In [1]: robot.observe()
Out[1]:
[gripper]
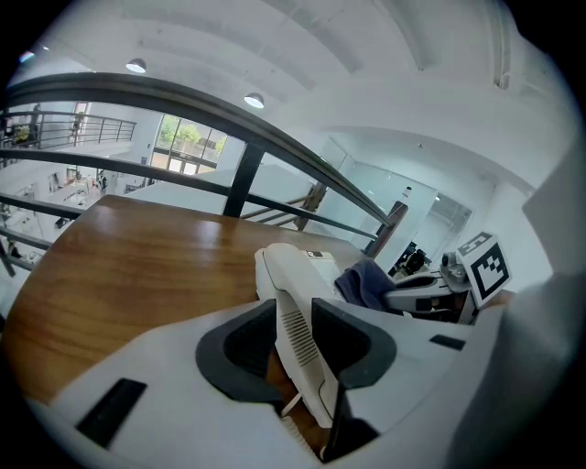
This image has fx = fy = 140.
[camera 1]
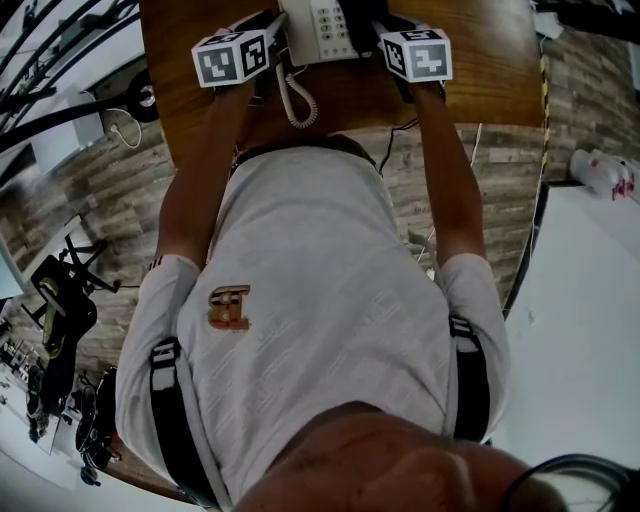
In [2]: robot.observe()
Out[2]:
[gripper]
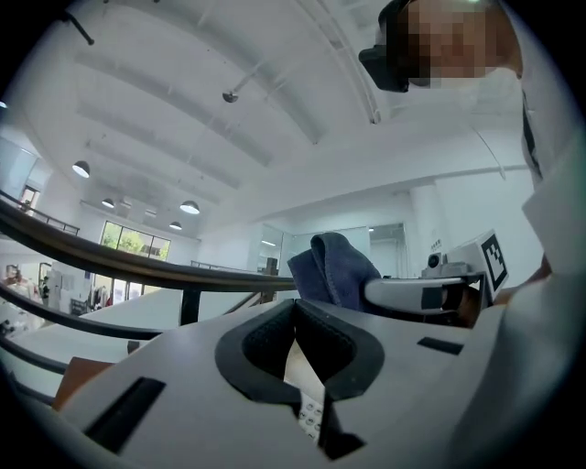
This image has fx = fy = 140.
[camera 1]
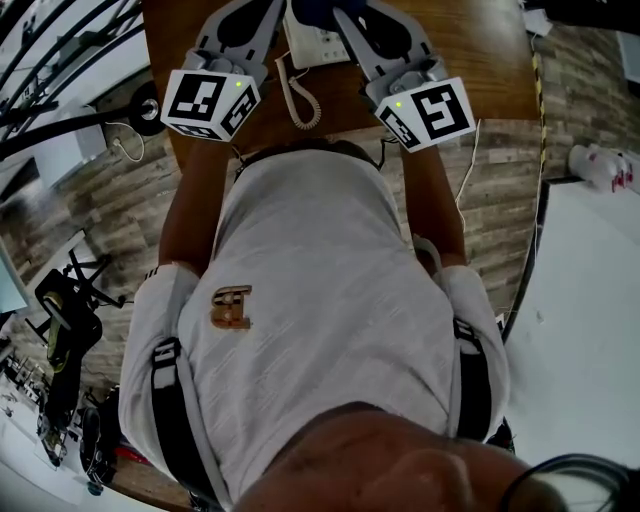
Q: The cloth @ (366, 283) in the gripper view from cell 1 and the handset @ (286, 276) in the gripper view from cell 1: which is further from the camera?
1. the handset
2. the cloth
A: 2
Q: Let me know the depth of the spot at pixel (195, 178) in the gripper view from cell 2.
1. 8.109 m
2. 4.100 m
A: 2
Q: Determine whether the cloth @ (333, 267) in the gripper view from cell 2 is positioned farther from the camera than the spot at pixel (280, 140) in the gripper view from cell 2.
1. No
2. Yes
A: 1
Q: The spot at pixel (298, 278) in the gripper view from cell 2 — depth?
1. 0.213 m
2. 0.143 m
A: 2
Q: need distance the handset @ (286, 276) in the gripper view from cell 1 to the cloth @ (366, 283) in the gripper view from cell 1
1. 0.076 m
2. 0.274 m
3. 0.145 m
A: 3
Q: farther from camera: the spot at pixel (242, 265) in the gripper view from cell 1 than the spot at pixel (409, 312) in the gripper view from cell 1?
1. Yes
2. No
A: 1
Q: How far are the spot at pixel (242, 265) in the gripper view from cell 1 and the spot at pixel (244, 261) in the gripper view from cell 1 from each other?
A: 0.011 m
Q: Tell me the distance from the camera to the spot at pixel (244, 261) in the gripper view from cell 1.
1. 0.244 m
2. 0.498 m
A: 1
